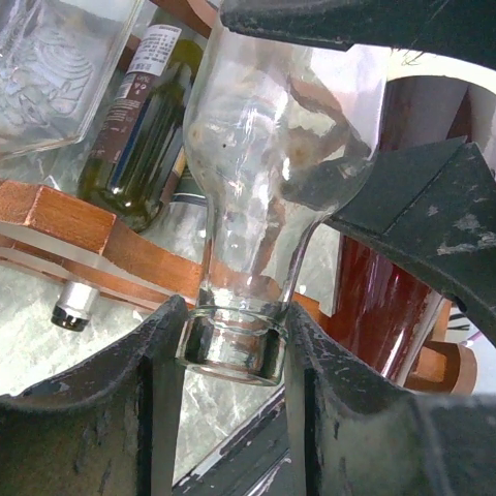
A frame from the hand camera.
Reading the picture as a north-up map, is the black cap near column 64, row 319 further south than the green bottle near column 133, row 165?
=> yes
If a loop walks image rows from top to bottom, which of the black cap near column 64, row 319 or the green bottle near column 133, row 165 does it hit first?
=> the green bottle
